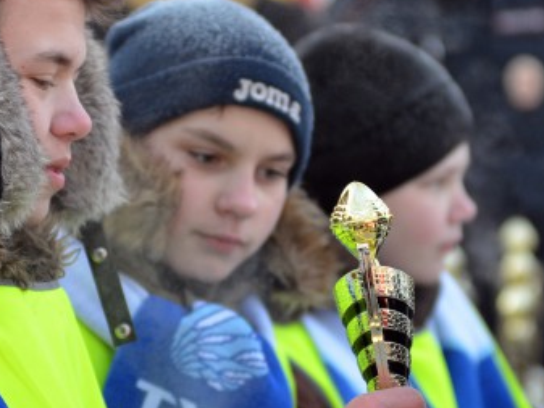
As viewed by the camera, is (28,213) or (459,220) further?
(459,220)

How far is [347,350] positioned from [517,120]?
424cm

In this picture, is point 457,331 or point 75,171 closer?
point 75,171

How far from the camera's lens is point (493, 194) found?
7.25 m

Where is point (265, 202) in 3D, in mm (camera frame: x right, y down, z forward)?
(-11, -3, 2938)

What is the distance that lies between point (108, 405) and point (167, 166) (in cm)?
50

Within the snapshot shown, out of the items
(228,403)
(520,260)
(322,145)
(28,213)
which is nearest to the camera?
(28,213)

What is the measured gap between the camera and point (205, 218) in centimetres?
289

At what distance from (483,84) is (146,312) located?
15.7 feet

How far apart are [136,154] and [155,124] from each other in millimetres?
71

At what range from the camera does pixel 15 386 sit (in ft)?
6.62

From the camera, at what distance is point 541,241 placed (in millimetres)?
7443

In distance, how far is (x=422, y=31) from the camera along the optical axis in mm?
7238

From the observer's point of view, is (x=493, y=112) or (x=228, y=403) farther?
(x=493, y=112)

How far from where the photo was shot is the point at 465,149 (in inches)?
144

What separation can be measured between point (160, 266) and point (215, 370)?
0.26 meters

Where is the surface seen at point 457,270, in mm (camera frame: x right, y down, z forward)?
(780, 278, 6971)

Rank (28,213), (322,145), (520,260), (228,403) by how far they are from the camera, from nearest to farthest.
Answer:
(28,213), (228,403), (322,145), (520,260)

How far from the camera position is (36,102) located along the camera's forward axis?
2.18m

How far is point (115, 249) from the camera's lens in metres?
2.83

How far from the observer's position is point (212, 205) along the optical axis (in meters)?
2.89

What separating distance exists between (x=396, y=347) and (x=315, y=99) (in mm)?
1401

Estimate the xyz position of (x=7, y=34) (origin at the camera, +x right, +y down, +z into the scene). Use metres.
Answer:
(-0.34, -0.22, 2.16)
